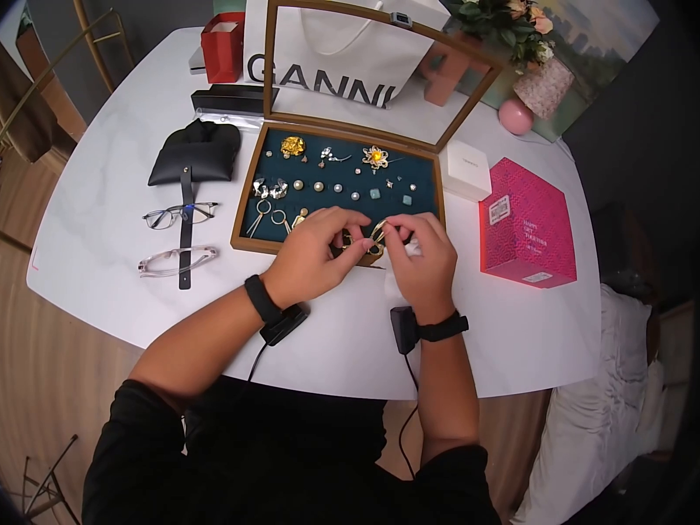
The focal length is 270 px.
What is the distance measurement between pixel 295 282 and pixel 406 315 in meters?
0.166

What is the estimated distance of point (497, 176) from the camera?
0.462m

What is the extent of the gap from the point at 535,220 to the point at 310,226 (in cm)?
41.4

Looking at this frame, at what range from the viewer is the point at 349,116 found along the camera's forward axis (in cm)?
51.8

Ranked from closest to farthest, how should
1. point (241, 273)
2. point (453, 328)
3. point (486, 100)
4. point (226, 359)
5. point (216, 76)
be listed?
point (226, 359) → point (453, 328) → point (241, 273) → point (216, 76) → point (486, 100)

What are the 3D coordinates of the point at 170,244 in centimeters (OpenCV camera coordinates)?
(-28.9, -2.8, 36.3)

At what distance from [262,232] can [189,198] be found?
0.479 feet

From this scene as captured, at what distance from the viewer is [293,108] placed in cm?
48.8

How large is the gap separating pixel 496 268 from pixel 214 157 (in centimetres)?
53.5

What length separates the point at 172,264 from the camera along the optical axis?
35.7cm

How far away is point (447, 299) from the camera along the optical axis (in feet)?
1.124

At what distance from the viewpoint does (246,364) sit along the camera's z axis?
0.353m

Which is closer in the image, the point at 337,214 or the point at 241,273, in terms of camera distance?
the point at 337,214

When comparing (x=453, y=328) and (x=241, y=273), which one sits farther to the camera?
(x=241, y=273)

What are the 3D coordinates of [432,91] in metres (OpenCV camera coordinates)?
(0.218, -0.437, 0.566)

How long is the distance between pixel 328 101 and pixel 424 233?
0.389 meters

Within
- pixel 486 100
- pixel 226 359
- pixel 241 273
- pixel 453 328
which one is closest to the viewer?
pixel 226 359

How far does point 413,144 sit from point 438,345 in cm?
37.2

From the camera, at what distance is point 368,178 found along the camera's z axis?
1.493ft

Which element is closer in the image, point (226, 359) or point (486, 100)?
point (226, 359)

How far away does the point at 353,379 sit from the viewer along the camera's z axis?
1.246 ft

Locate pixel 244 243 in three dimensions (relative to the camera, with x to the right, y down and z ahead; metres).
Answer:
(-0.157, -0.027, 0.377)

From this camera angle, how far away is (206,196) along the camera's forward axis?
1.303 feet
